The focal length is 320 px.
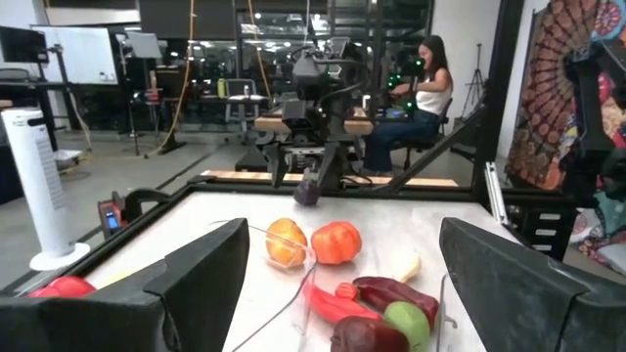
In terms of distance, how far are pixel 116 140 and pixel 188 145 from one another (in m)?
1.147

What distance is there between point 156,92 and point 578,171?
452.9 cm

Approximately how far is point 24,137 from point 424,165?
208.6 cm

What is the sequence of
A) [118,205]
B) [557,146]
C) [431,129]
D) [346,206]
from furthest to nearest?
[557,146] → [431,129] → [118,205] → [346,206]

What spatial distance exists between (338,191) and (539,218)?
20.17 inches

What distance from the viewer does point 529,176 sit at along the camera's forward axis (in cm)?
328.0

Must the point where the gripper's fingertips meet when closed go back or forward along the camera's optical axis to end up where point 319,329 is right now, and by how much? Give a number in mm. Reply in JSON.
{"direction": "forward", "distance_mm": 283}

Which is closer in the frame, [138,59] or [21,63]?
[21,63]

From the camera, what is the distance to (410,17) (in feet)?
15.810

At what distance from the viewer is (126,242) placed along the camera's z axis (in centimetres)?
57.6

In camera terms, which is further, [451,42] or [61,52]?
[451,42]

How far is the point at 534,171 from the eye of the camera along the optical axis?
126.68 inches

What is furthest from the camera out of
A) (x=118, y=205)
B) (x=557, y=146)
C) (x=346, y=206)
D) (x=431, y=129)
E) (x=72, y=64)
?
(x=72, y=64)

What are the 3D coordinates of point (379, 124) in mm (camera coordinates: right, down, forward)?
(510, -442, 2571)

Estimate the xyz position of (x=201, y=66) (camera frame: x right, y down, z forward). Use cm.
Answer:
(-163.5, -159.3, 447.2)

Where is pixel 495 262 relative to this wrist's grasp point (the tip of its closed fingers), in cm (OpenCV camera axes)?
(3.4, 0.2, -3.1)

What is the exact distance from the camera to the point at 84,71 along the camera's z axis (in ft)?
14.334

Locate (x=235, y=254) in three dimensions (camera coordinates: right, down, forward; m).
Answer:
(-0.023, 0.022, 0.091)

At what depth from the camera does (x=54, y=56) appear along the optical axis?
12.045 feet

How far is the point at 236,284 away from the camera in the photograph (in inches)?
3.67

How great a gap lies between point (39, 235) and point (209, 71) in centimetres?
321.6

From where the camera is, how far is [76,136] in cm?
485.8

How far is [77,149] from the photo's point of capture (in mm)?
4268

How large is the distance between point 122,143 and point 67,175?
1434 mm

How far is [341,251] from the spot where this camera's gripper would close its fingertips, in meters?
0.403

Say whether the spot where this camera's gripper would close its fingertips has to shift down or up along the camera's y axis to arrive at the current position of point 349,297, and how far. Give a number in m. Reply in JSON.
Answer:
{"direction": "down", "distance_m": 0.136}

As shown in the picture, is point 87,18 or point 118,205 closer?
point 118,205
